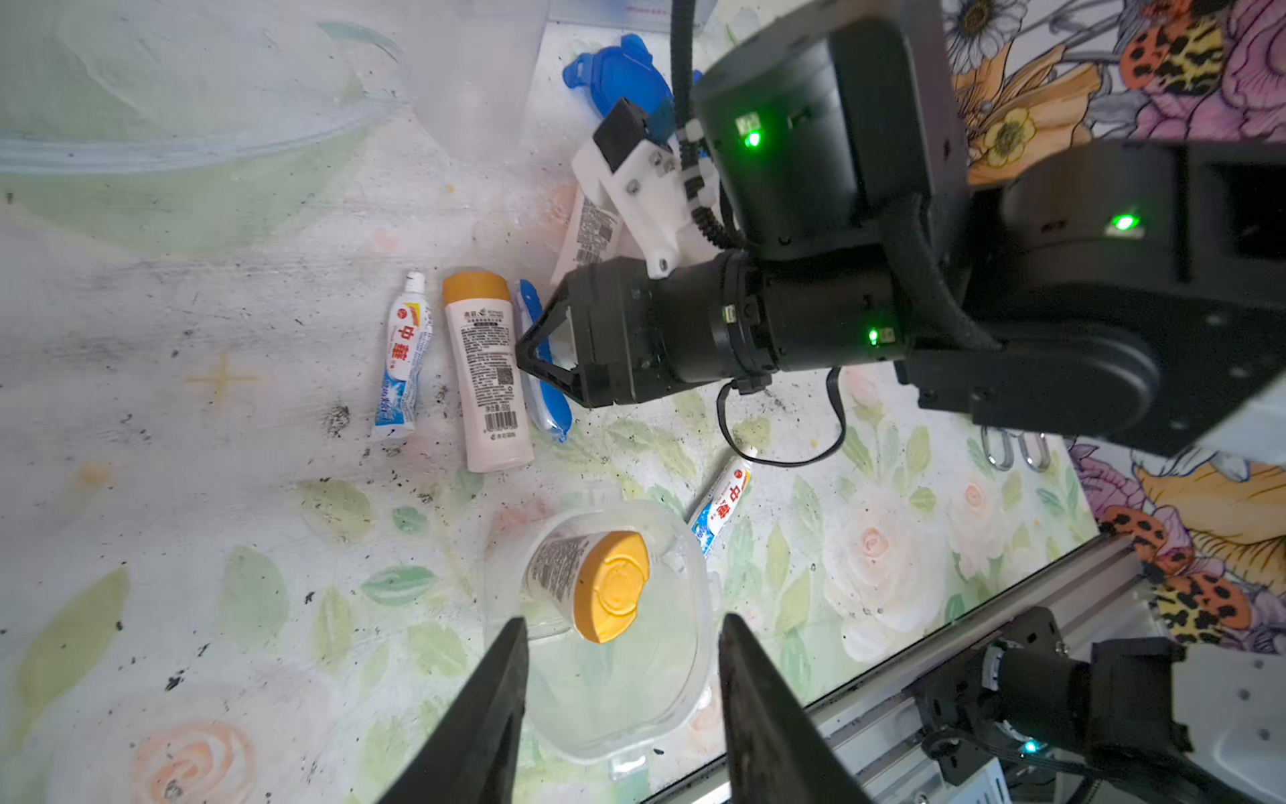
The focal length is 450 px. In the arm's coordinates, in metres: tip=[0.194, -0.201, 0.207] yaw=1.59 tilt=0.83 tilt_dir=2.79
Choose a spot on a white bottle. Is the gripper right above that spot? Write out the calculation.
White bottle: at (599, 585)
Going straight down, the gripper lands at: (509, 572)
Gap right in the picture ≈ 0.020 m
Gap up in the picture ≈ 0.003 m
Picture right, in the arm's axes = (cos(yaw), sin(yaw)) = (cos(1.59), sin(1.59)) = (-0.019, 1.000)
Picture up, in the arm's axes = (-sin(yaw), cos(yaw)) = (-1.000, -0.019)
Move = gap right · picture right + gap up · picture up = 0.020 · (-0.019, 1.000) + 0.003 · (-1.000, -0.019) = (-0.003, 0.020) m
Target = tip + move = (0.194, -0.201) + (-0.003, 0.020) = (0.191, -0.181) m
Distance to move = √((-0.003)² + 0.020²) = 0.02022 m
Lined up (within 0.02 m)? 0.02022 ≥ 0.02, so no
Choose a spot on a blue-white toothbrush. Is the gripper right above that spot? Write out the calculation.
Blue-white toothbrush: at (553, 412)
Going straight down, the gripper lands at: (509, 572)
Gap right in the picture ≈ 0.020 m
Gap up in the picture ≈ 0.092 m
Picture right, in the arm's axes = (cos(yaw), sin(yaw)) = (cos(1.59), sin(1.59)) = (-0.019, 1.000)
Picture up, in the arm's axes = (-sin(yaw), cos(yaw)) = (-1.000, -0.019)
Move = gap right · picture right + gap up · picture up = 0.020 · (-0.019, 1.000) + 0.092 · (-1.000, -0.019) = (-0.092, 0.018) m
Target = tip + move = (0.194, -0.201) + (-0.092, 0.018) = (0.102, -0.183) m
Distance to move = √((-0.092)² + 0.018²) = 0.094 m
Lined up (within 0.02 m)? 0.094 ≥ 0.02, so no
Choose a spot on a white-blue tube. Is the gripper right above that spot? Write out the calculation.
White-blue tube: at (723, 504)
Going straight down, the gripper lands at: (509, 572)
Gap right in the picture ≈ 0.146 m
Gap up in the picture ≈ 0.038 m
Picture right, in the arm's axes = (cos(yaw), sin(yaw)) = (cos(1.59), sin(1.59)) = (-0.019, 1.000)
Picture up, in the arm's axes = (-sin(yaw), cos(yaw)) = (-1.000, -0.019)
Move = gap right · picture right + gap up · picture up = 0.146 · (-0.019, 1.000) + 0.038 · (-1.000, -0.019) = (-0.041, 0.145) m
Target = tip + move = (0.194, -0.201) + (-0.041, 0.145) = (0.153, -0.056) m
Distance to move = √((-0.041)² + 0.145²) = 0.151 m
Lined up (within 0.02 m)? 0.151 ≥ 0.02, so no
